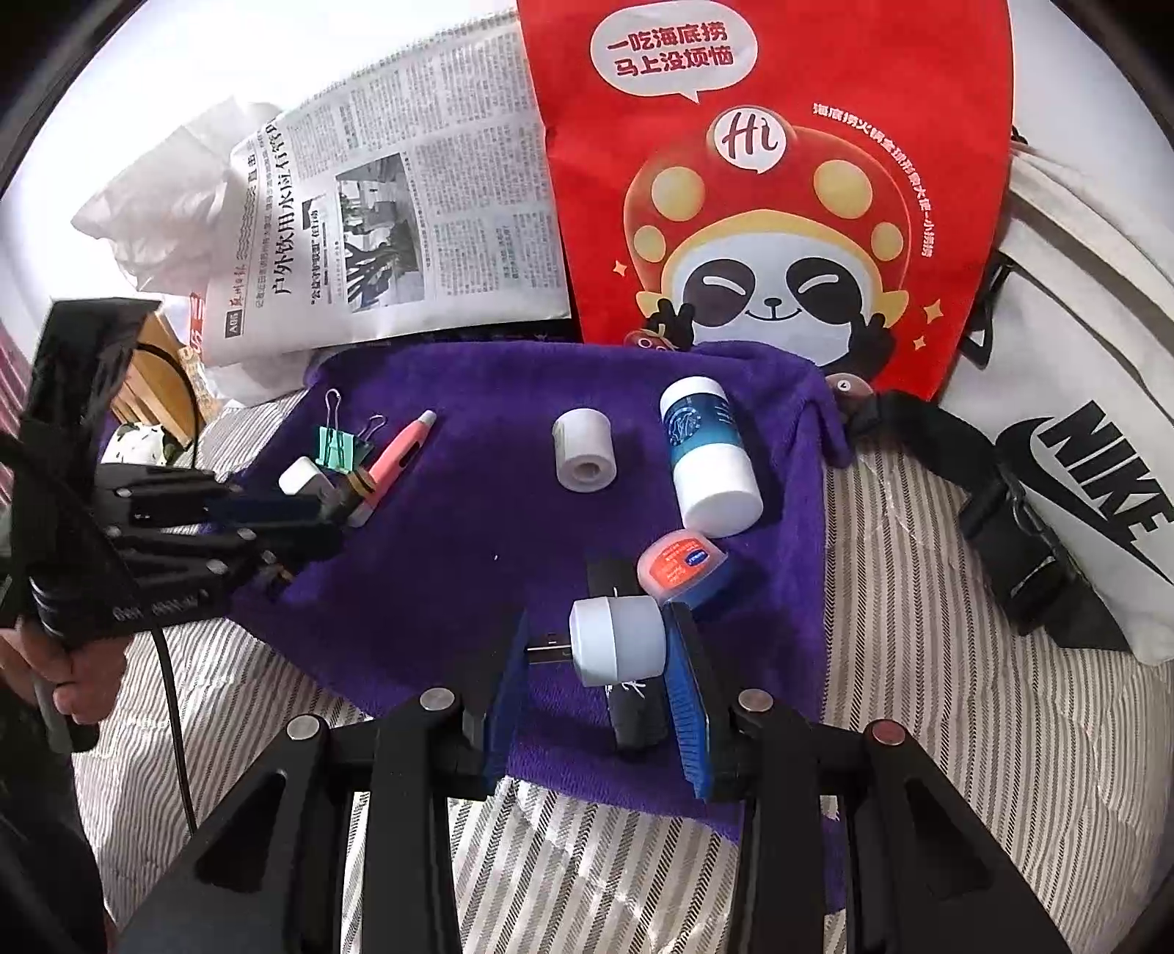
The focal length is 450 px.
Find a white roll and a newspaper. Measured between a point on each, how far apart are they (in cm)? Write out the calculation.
White roll: pixel (585, 459), depth ≈ 20.8 cm
Newspaper: pixel (389, 207), depth ≈ 22.0 cm
Gap in the image plane ≈ 20.9 cm
Depth gap = 22.0 − 20.8 = 1.2 cm
Distance = √(gap in the image plane² + depth gap²) = √(20.9² + 1.2²) = 20.9 cm
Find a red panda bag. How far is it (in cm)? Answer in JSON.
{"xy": [784, 173], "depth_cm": 15.1}
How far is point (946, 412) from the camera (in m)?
0.199
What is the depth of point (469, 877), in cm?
12.5
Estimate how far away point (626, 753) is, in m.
0.144
